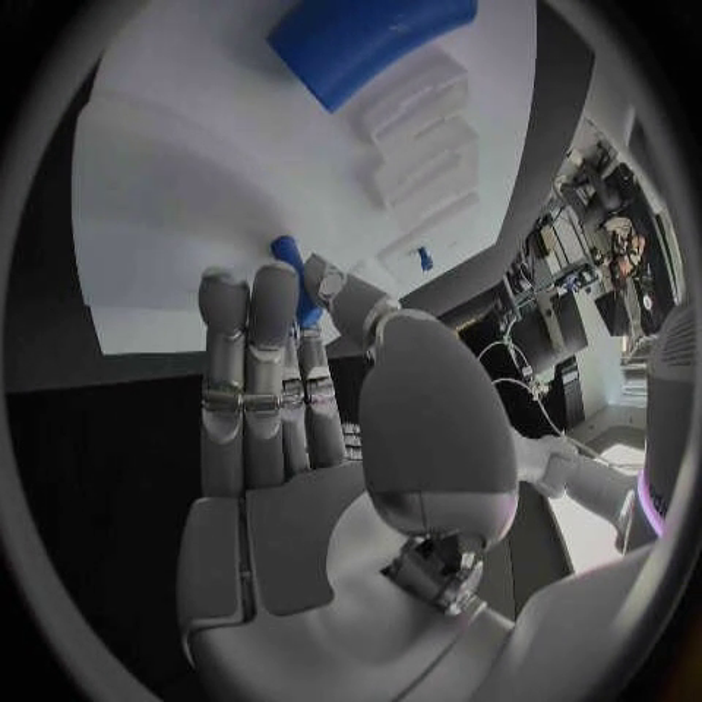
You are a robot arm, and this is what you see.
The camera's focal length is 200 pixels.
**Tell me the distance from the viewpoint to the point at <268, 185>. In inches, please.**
3.4 inches

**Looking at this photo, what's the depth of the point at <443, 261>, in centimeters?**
24.7 centimeters

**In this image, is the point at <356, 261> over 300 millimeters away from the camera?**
no

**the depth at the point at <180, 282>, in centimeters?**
10.8 centimeters

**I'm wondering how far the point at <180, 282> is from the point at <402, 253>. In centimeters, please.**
20.4 centimeters

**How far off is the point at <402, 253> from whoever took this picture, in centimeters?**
19.3 centimeters

